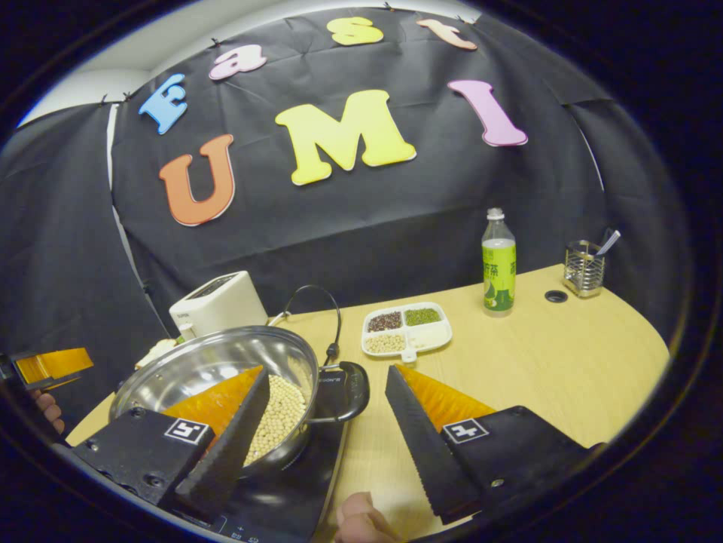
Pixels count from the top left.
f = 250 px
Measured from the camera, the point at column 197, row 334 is 34.5cm away.
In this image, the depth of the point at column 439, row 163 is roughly 58.5cm.
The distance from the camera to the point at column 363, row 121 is 56.1cm.
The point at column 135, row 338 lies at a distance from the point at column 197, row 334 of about 55.4cm.
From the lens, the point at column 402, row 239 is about 64.9cm away.
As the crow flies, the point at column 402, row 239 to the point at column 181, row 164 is 74.8cm.
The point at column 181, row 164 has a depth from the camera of 54.2cm.
